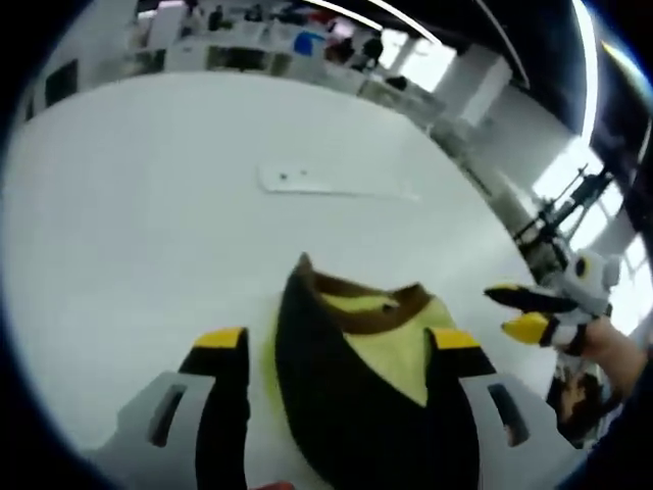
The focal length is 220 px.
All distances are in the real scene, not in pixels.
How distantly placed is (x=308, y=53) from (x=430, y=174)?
5.537 ft

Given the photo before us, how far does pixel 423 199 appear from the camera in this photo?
40.2 cm

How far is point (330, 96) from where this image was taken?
2.029 ft

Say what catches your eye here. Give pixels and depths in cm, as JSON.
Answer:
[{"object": "long white strip", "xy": [327, 184], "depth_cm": 30.0}, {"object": "white desk", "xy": [153, 203], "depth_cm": 17.1}]

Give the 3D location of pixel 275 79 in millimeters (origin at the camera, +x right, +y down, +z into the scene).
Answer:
(-200, -537, 568)

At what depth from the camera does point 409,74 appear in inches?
183.50

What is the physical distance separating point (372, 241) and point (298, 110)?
37.1 cm

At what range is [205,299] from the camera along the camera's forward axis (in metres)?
0.150

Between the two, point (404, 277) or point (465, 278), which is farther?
point (465, 278)

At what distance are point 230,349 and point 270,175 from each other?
23.3 cm

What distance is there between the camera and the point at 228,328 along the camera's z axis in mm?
145

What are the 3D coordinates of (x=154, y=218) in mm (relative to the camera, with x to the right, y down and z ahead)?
(-184, -20, 164)

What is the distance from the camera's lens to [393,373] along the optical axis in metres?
0.153

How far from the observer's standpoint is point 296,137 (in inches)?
13.93

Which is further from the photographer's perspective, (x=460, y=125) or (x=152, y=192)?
(x=460, y=125)

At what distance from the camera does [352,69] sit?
1.694 m

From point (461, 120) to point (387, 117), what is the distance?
11.919 ft

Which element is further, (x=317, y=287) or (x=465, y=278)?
(x=465, y=278)
